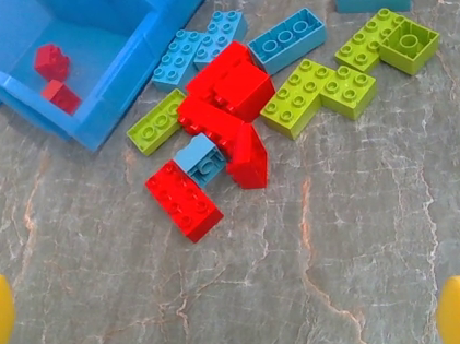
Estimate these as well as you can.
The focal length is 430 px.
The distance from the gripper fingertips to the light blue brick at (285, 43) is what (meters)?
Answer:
Roughly 0.31 metres
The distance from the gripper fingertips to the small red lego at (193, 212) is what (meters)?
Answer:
Roughly 0.24 metres
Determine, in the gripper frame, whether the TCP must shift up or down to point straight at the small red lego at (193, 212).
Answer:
Down
